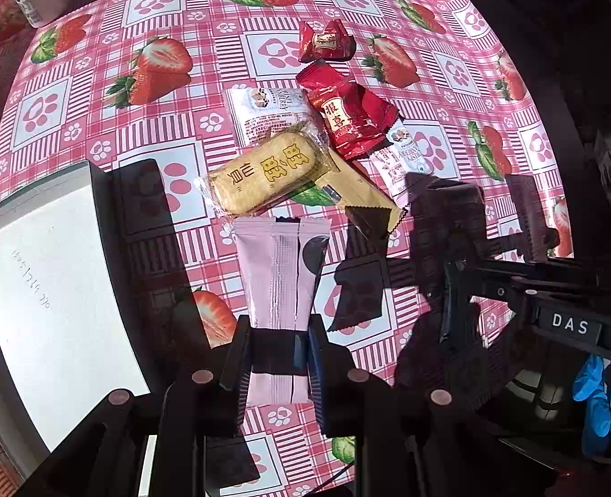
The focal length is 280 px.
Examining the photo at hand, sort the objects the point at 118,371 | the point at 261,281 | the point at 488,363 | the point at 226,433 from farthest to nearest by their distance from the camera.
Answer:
the point at 488,363
the point at 118,371
the point at 261,281
the point at 226,433

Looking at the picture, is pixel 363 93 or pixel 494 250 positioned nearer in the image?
pixel 363 93

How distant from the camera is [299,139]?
20.8 cm

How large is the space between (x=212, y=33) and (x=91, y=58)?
0.450 feet

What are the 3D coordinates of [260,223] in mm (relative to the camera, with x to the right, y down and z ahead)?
(-18, -10, 111)

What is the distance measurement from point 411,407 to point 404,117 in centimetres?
29.4

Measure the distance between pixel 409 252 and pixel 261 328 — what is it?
19.4 centimetres

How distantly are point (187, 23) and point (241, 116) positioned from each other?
16.0cm

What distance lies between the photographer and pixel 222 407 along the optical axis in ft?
0.219

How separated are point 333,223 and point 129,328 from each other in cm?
18.0

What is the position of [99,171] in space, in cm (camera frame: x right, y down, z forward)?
(-15.6, -6.1, 16.5)

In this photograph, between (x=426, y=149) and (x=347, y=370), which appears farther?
(x=426, y=149)

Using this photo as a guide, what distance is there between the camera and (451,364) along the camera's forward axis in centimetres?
26.6

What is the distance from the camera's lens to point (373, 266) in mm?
246

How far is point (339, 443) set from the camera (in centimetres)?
22.1

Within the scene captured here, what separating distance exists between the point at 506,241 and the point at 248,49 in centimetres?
38.8

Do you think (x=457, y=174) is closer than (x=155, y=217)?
No

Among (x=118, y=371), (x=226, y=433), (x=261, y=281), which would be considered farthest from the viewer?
(x=118, y=371)

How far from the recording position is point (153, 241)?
0.192 metres

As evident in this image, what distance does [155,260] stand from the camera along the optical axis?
0.627 ft

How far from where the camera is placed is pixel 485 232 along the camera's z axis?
11.59 inches

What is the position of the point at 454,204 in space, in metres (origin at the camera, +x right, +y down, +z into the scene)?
(0.171, -0.050, 0.283)

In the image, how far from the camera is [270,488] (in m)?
0.197
